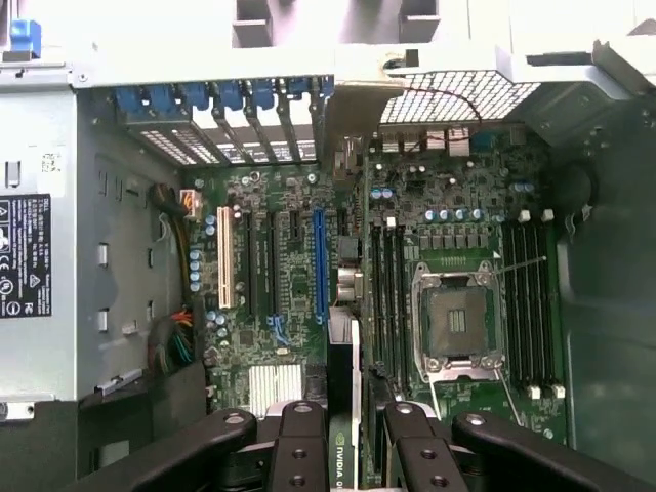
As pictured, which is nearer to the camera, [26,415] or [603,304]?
[26,415]

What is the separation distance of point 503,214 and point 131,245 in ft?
0.984

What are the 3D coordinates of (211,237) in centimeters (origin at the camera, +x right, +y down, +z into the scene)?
(-10.1, -1.2, 35.3)

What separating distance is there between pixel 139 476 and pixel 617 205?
0.317 meters

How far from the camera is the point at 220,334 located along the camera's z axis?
0.347 metres

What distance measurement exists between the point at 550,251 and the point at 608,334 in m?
0.085

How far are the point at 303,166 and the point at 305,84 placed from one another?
0.122 m

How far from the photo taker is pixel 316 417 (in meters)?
0.102

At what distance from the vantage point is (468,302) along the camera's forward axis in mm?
348

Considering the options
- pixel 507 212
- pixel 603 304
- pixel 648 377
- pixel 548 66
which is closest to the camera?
pixel 548 66

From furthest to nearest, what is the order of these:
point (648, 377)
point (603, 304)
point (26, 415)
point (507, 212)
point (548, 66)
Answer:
1. point (507, 212)
2. point (603, 304)
3. point (648, 377)
4. point (548, 66)
5. point (26, 415)

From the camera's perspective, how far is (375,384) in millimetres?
131

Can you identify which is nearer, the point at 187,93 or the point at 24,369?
the point at 24,369

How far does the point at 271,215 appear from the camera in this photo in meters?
0.348

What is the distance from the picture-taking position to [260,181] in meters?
0.358

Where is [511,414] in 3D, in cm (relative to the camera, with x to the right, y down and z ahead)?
(15.9, 14.1, 34.4)

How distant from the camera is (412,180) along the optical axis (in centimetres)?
34.7

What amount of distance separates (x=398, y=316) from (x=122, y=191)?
23.3cm

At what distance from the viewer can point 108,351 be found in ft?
0.775

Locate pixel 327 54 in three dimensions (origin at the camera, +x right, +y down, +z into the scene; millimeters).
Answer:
(0, -102, 210)

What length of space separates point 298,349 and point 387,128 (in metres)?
0.200

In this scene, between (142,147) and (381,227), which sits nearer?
(142,147)

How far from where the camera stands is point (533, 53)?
0.225 m
